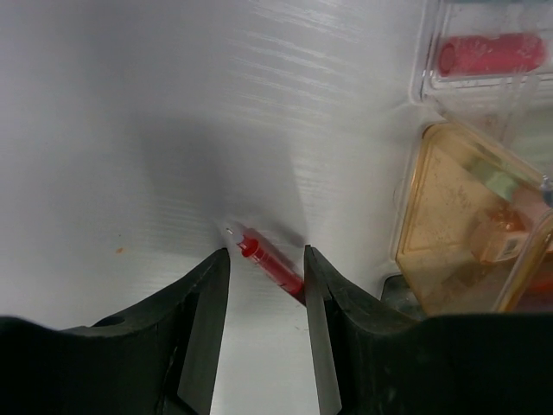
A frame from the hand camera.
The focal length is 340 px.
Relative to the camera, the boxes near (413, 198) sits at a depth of 0.149 meters.
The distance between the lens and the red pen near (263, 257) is 0.151 meters.
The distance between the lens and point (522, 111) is 0.129 meters.
